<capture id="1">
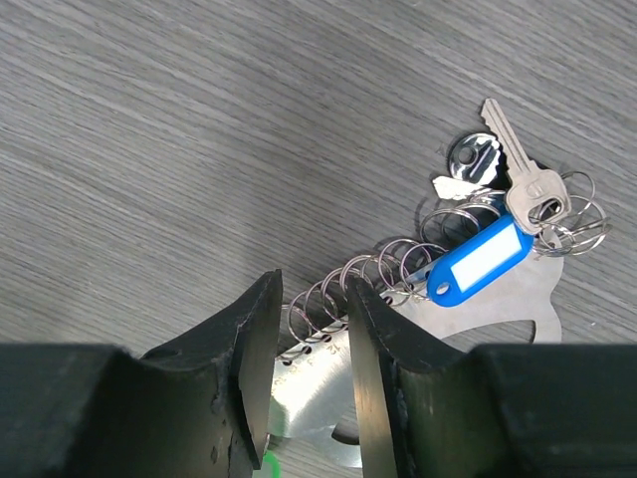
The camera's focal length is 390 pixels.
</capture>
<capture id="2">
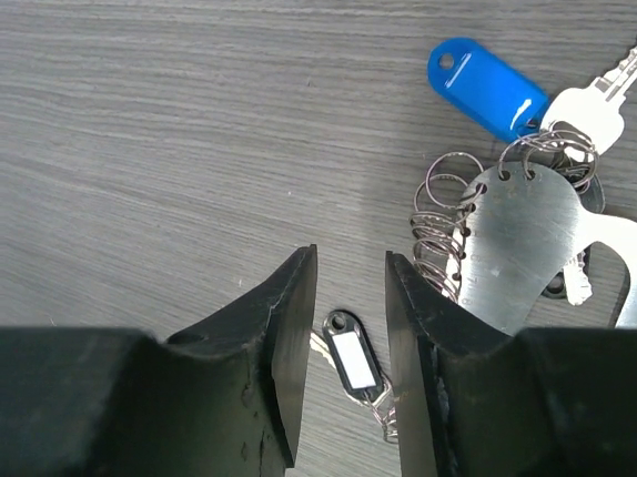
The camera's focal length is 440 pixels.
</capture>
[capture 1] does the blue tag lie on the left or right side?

right

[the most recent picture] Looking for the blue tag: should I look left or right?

right

